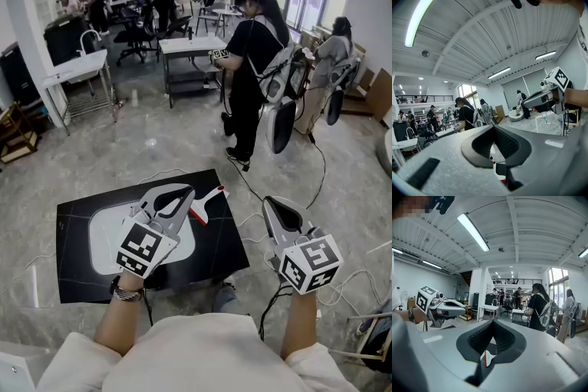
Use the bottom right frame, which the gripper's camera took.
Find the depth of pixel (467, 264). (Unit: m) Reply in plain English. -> In this image, the depth of pixel (467, 264) is roughly 3.103 m.
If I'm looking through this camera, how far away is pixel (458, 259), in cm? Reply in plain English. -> The camera sees pixel (458, 259) at a depth of 215.6 cm.
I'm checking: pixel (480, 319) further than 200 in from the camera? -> No
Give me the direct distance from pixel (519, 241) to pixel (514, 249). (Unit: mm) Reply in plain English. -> The distance from pixel (519, 241) to pixel (514, 249) is 398 mm.
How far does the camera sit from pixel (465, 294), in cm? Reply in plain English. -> Pixel (465, 294) is at a depth of 440.1 cm.
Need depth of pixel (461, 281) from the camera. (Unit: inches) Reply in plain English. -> Relative to the camera, pixel (461, 281) sits at a depth of 195.9 in.
